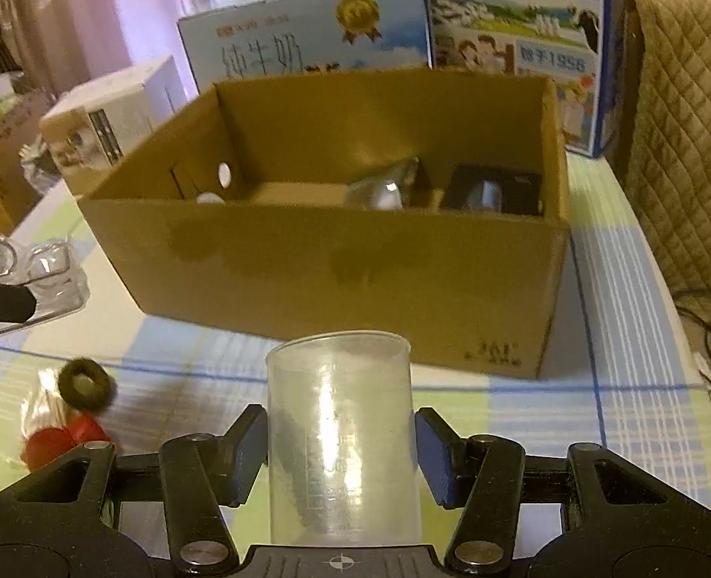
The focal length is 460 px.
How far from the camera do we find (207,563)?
0.173 feet

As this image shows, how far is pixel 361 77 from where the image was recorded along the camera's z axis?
39.2 centimetres

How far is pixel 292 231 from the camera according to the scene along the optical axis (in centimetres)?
25.7

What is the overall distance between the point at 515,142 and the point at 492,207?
3.22 inches

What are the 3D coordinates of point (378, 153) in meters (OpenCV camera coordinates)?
(0.022, -0.132, 0.446)

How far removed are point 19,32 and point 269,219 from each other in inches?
76.85

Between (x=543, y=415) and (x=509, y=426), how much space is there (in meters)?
0.02

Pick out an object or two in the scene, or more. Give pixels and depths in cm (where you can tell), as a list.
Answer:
- checked tablecloth (631, 373): 28.0 cm
- dark ring (88, 384)
- upright clear plastic cup (339, 436)
- open cardboard box (342, 273): 27.1 cm

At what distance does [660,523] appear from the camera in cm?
5.5

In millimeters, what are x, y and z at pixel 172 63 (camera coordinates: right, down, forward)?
(-260, -327, 585)

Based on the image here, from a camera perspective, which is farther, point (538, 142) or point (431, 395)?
point (538, 142)

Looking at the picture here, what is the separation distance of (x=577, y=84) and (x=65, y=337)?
22.81 inches

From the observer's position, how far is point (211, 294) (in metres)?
0.33

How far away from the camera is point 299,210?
0.799ft

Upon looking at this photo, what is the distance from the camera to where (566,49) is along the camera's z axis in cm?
40.8

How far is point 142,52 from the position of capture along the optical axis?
54.11 inches

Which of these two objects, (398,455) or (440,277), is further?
(440,277)

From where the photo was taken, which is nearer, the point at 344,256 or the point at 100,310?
the point at 344,256
